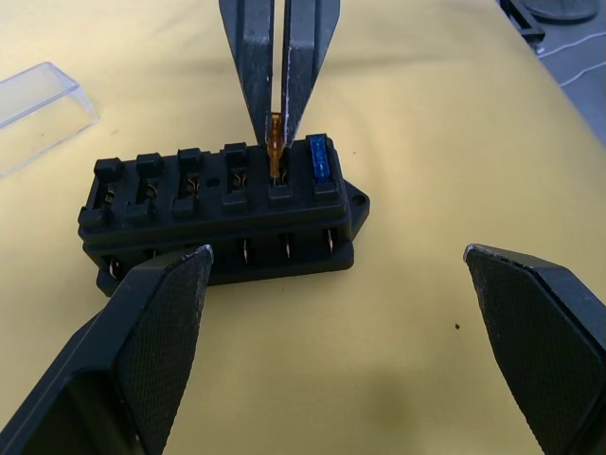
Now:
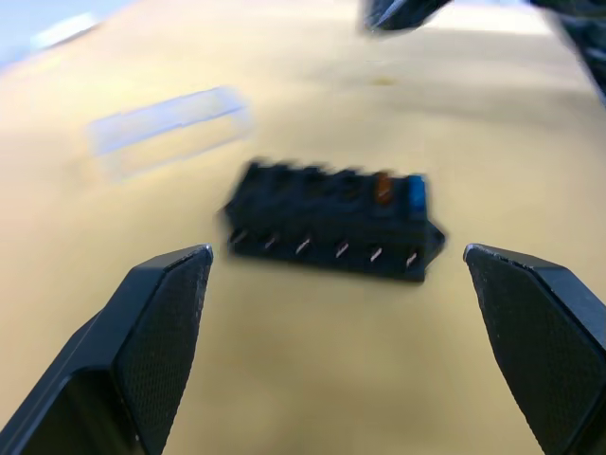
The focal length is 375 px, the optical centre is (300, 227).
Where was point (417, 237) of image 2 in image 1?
[332, 216]
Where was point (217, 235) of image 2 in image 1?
[80, 273]
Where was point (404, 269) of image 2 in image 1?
[329, 254]
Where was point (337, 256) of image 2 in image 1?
[242, 262]
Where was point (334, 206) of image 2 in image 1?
[220, 201]
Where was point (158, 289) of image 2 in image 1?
on the gripper
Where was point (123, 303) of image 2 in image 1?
on the gripper
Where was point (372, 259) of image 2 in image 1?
[286, 254]
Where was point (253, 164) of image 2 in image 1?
[100, 170]
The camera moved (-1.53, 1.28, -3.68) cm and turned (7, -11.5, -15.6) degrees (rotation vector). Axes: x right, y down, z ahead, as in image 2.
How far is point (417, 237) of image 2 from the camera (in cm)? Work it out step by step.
Same point in image 1: (332, 216)
Lens distortion: small
With the camera's turn undone = (332, 216) rotated by (-7, 11.5, 15.6) degrees = (405, 282)
Disparity in y = 282 - 237 = 45 px
Pixels from centre = 282 - 227 = 55 px
Depth = (focal length × move down - pixels from centre × move ahead) / disparity = (375 × 1.28 - 55 × (-3.68)) / 45 = (480 - (-202.4)) / 45 = 682.4 / 45 = 15.2 cm
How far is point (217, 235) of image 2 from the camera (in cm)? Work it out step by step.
Same point in image 1: (80, 273)
Lens distortion: small
With the camera's turn undone = (80, 273) rotated by (-7, 11.5, 15.6) degrees = (159, 267)
Disparity in x = 159 - 217 = -58 px
Pixels from centre = 159 - 300 = -141 px
Depth = (focal length × move right - pixels from centre × move ahead) / disparity = (375 × (-1.53) - (-141) × (-3.68)) / (-58) = (-573.75 - 518.88) / (-58) = -1092.63 / (-58) = 18.8 cm
